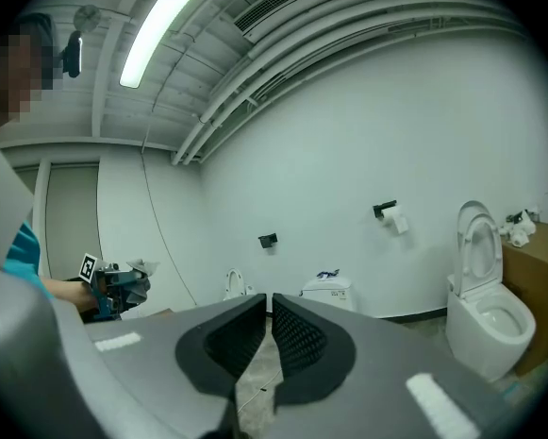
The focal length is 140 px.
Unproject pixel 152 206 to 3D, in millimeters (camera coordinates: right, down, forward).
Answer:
(-1567, -183, 1510)

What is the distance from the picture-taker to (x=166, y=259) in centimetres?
150.5

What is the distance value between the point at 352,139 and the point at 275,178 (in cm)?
79.3

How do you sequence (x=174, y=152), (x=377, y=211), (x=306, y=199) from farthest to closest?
1. (x=174, y=152)
2. (x=306, y=199)
3. (x=377, y=211)

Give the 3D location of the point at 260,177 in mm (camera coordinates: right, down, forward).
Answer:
(-144, -458, 1541)

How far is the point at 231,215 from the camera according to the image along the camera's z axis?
6.074 ft

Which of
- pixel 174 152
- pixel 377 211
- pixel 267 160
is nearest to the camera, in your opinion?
pixel 377 211

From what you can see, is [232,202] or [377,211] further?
[232,202]

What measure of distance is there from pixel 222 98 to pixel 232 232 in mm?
1556

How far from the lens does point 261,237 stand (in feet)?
4.89

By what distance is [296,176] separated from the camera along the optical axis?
131.5 cm

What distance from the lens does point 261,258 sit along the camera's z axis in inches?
64.38

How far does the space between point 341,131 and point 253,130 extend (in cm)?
100.0

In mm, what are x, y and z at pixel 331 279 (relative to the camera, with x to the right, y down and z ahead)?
(423, 439, 958)

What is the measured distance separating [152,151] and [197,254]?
1672 millimetres

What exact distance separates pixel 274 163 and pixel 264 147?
0.24m

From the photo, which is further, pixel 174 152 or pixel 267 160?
pixel 174 152

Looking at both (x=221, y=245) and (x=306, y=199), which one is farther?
(x=221, y=245)

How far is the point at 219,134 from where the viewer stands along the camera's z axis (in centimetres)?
186.1

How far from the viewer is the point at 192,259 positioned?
1.77m

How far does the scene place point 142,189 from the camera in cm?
144.0

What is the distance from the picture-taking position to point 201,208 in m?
2.08

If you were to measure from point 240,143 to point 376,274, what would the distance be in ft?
6.55
